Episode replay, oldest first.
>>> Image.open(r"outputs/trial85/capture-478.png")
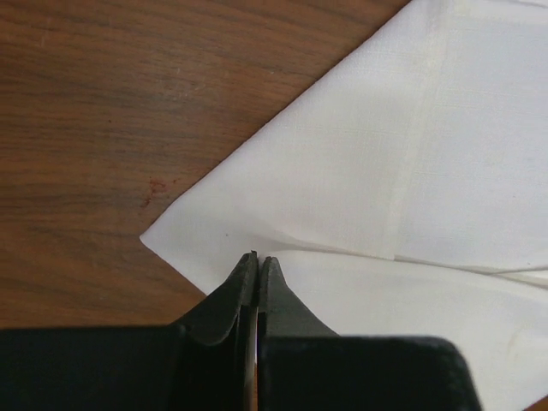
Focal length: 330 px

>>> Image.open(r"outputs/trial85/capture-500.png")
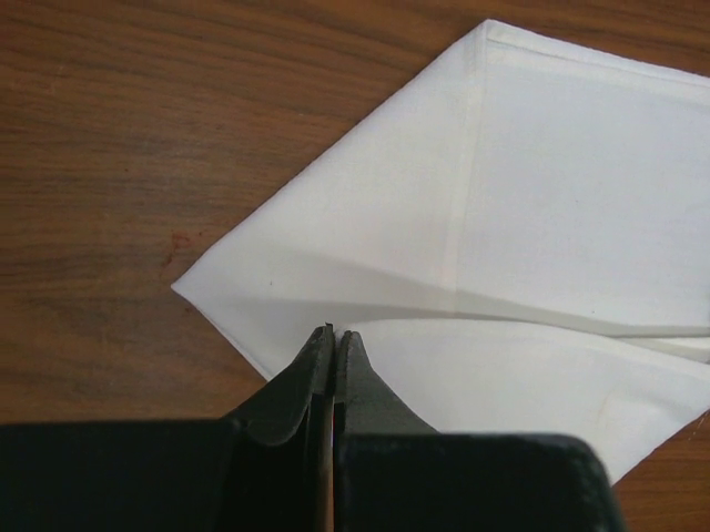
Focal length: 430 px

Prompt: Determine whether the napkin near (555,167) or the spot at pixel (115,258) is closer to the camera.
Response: The spot at pixel (115,258).

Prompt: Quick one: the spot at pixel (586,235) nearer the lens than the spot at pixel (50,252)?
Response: No.

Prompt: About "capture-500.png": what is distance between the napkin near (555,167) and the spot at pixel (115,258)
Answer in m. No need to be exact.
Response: 0.24 m.

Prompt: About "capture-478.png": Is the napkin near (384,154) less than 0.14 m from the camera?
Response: No.

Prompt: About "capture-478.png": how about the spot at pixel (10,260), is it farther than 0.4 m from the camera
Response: No.

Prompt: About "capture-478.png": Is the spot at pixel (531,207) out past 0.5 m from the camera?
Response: No.

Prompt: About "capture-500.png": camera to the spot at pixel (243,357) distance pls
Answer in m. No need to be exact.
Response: 0.22 m.

